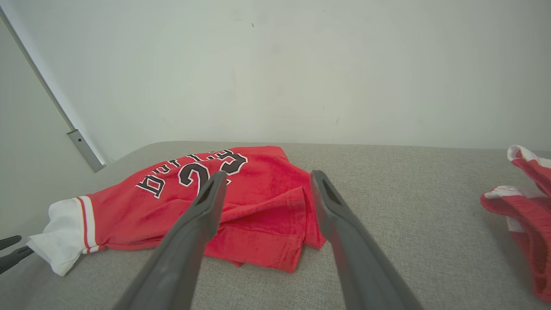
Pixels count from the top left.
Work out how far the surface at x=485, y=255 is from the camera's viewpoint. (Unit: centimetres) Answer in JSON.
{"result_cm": 18.1}

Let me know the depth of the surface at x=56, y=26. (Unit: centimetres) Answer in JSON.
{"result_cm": 68.7}

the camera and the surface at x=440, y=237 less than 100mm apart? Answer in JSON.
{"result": false}

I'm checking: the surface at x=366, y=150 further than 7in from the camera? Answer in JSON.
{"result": true}

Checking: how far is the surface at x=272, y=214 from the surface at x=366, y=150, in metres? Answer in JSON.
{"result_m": 0.247}

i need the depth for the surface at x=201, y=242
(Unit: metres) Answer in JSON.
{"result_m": 0.074}

